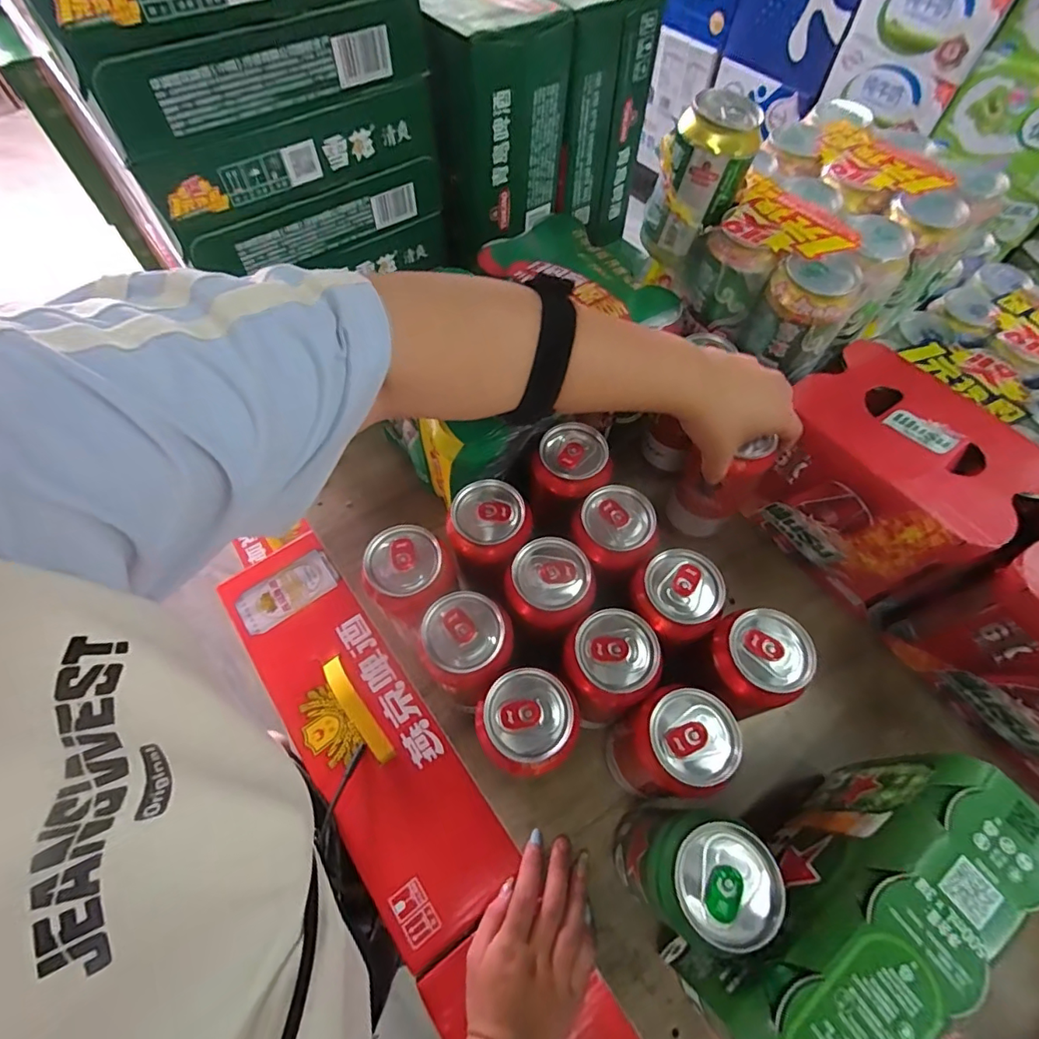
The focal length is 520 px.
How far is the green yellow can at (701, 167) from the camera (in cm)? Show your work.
Edge pixels: (737, 89), (658, 262)
True size ~ 15.7 cm
Size in pixels = sqrt((737 - 658)**2 + (262 - 89)**2) = 190 px
Depth = focal length * true size / size in pixels = 520 * 15.7 / 190 = 43.0 cm
